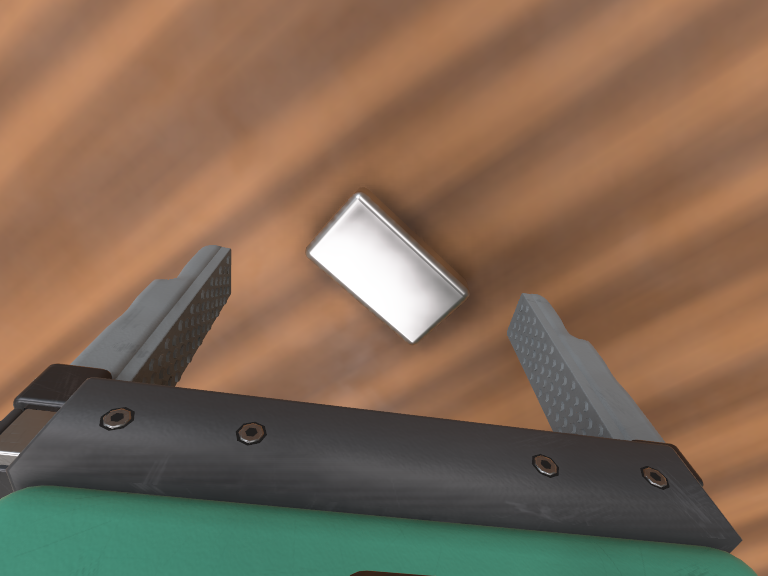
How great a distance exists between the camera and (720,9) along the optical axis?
16.1 centimetres

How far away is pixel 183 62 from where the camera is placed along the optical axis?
179 millimetres

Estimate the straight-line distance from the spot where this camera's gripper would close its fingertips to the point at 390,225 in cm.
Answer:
3.3

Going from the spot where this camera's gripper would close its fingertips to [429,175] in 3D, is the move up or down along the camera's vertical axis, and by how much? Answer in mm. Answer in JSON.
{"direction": "up", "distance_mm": 52}

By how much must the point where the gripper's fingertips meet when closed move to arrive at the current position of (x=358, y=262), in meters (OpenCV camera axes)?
(-0.009, -0.013, 0.023)

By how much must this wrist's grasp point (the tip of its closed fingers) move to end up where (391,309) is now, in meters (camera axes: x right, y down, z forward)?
(0.006, 0.008, 0.030)

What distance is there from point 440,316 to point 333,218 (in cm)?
6.6

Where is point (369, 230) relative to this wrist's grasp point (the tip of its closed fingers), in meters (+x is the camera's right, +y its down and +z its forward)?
(-0.004, -0.027, 0.017)

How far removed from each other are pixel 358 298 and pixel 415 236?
38 millimetres

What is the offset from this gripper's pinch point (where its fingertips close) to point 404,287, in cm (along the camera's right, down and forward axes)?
(1.2, -0.2, 2.6)

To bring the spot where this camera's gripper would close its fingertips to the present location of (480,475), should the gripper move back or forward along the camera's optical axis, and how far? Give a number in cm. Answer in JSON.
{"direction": "back", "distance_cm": 9.5}

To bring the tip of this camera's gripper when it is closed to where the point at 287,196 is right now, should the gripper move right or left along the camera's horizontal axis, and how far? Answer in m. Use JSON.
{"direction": "left", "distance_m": 0.042}

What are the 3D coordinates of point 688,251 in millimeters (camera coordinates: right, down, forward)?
(140, -17, 195)

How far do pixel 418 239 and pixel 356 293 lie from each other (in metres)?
0.037

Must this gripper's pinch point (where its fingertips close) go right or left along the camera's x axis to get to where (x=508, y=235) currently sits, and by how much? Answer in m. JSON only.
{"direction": "right", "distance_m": 0.061}

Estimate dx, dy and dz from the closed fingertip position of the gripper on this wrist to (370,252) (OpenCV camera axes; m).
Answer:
(-0.003, -0.018, 0.021)

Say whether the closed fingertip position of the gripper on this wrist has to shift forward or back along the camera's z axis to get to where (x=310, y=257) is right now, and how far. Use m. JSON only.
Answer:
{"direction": "forward", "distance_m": 0.024}

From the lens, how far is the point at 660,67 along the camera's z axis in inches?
6.66

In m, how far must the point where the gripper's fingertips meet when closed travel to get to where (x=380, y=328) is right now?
0.057

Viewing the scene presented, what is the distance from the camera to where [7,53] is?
0.599 ft
